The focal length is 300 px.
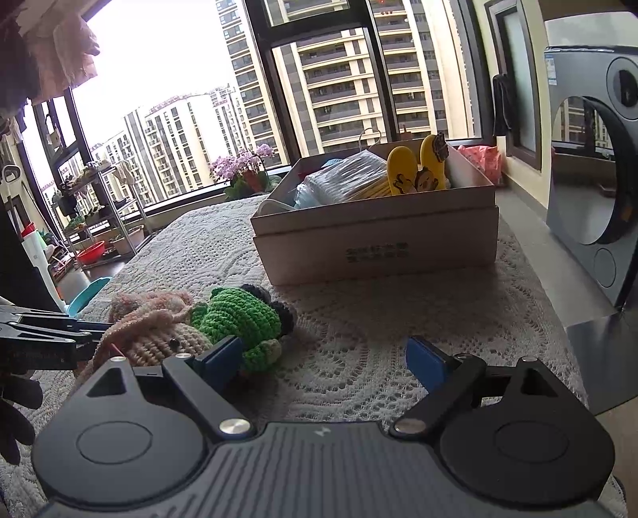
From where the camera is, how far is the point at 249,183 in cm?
170.7

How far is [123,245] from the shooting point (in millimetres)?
2073

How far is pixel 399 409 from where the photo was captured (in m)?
0.144

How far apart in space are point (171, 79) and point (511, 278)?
2427 millimetres

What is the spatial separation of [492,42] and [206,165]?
2.167 m

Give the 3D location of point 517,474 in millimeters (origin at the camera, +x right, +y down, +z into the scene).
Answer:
(35, 37, 35)

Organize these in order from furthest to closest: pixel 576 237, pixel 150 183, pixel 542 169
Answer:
pixel 150 183
pixel 542 169
pixel 576 237

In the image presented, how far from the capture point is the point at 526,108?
1088 millimetres

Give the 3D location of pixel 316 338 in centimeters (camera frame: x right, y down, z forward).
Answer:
(-0.5, 4.8, 20.4)

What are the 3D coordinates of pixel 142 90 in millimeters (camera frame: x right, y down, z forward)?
(-1457, -1434, 1730)

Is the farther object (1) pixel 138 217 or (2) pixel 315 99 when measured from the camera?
(1) pixel 138 217

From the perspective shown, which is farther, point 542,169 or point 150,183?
point 150,183

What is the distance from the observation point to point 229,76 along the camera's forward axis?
165.3 cm

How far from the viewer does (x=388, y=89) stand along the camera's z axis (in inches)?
61.87

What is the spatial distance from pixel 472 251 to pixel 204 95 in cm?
219.8

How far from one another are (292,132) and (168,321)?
192.5 centimetres

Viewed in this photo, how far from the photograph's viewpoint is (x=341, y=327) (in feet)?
0.679

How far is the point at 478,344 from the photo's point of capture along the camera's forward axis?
16.3 centimetres

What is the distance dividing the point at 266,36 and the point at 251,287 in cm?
194.6

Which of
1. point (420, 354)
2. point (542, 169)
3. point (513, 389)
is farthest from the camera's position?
point (542, 169)

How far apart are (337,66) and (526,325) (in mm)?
1910

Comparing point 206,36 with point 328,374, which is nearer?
point 328,374

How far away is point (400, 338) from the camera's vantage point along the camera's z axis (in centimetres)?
18.5
